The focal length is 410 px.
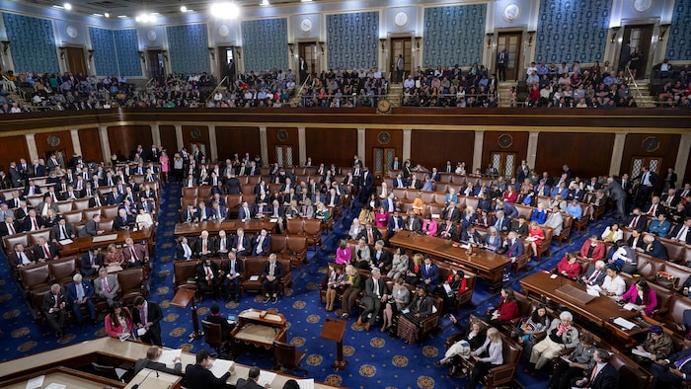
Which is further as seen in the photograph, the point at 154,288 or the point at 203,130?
the point at 203,130

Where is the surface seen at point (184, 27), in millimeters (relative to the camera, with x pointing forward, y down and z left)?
(23875, -9792, 9446)

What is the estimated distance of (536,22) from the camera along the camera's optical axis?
17.8 m

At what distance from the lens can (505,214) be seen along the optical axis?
11.7 metres

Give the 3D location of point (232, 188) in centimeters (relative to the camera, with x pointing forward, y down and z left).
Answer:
(1461, -23, 405)

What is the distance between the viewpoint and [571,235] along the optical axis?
1178cm

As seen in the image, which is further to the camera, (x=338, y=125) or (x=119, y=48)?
(x=119, y=48)

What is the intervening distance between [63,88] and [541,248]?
879 inches

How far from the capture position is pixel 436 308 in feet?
24.7

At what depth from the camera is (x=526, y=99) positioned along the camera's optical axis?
15633 mm

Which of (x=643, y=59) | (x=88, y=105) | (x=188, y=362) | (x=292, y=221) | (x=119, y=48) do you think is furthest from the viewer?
(x=119, y=48)

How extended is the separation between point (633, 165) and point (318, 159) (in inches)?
491

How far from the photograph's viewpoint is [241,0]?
2128 centimetres

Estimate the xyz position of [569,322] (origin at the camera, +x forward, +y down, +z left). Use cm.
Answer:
(639, 200, -350)

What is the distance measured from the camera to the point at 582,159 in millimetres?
15328

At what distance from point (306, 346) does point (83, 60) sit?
24.4 meters

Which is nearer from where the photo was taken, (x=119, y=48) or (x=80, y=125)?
(x=80, y=125)

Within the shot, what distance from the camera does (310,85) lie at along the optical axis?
21047mm

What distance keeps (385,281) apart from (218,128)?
1498cm

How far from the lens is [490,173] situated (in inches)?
622

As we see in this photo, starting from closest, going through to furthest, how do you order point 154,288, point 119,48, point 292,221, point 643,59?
point 154,288
point 292,221
point 643,59
point 119,48

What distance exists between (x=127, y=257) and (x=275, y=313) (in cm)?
454

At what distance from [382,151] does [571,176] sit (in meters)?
7.49
